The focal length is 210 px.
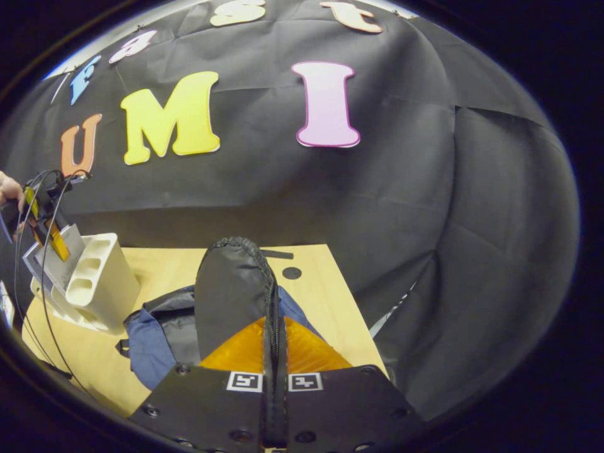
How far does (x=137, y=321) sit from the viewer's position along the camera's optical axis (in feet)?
1.01

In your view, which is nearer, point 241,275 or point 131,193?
point 241,275

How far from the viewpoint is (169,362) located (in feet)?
0.82

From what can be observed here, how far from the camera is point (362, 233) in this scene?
0.68 metres

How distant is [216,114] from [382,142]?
1.554 feet

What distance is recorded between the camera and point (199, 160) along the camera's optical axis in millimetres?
525

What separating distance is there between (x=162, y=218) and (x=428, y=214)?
0.92m

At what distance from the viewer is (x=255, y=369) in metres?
0.07

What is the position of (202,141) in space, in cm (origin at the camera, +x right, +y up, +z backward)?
(-27.1, 28.7, -49.9)

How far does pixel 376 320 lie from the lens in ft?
3.02

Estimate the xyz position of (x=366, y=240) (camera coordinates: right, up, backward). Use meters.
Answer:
(0.225, -0.050, -0.694)

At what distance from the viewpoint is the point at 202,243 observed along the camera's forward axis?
0.67m

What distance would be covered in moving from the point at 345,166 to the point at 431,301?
66.6 cm

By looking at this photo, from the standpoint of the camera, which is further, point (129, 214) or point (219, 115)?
point (129, 214)

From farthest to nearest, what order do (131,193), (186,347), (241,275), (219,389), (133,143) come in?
1. (131,193)
2. (133,143)
3. (186,347)
4. (241,275)
5. (219,389)

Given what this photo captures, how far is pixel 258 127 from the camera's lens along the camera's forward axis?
495 millimetres

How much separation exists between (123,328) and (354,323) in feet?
1.90

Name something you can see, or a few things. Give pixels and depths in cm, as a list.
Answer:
- bookshelf [100, 277]: 27.1 cm
- schoolbag [151, 353]: 25.3 cm
